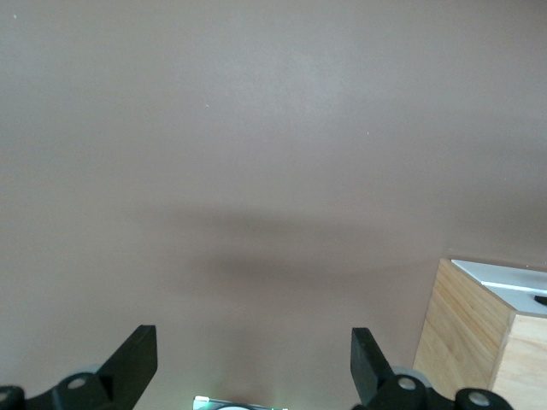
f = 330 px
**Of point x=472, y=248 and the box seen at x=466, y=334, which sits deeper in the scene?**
point x=472, y=248

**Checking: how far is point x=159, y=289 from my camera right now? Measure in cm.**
63.2 centimetres

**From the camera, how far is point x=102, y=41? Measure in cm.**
54.4 centimetres

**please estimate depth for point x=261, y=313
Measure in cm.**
63.9 centimetres

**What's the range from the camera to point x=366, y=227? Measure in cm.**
59.9 centimetres

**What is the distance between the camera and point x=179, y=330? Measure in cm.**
64.8 centimetres

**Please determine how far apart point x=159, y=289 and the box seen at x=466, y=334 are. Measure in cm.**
53.5 centimetres

